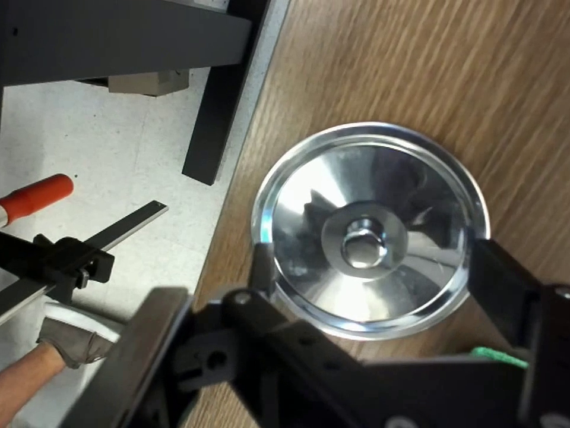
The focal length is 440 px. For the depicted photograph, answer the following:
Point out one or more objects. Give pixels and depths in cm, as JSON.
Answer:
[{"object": "lid", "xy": [303, 261], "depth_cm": 19.1}, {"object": "small central knob", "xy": [364, 246], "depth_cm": 17.8}]

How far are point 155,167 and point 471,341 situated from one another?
3.132 ft

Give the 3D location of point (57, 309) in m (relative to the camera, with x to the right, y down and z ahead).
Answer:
(-0.575, 0.241, 1.130)

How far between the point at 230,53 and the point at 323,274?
68.5cm

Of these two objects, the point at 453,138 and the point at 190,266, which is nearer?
the point at 453,138

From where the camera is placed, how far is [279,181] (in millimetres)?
184

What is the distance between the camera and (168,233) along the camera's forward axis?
1.110m

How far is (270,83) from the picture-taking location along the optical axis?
6.78 inches

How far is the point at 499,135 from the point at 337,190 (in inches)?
2.56

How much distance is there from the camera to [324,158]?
176 mm

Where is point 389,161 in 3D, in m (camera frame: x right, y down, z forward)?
(0.041, -0.021, 0.171)

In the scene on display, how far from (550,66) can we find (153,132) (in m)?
0.963

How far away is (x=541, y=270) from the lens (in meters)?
0.176

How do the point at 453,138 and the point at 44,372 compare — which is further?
the point at 44,372

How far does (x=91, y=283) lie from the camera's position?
3.988ft

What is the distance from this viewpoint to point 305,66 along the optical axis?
6.58 inches

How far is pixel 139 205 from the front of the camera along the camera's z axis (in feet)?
3.594
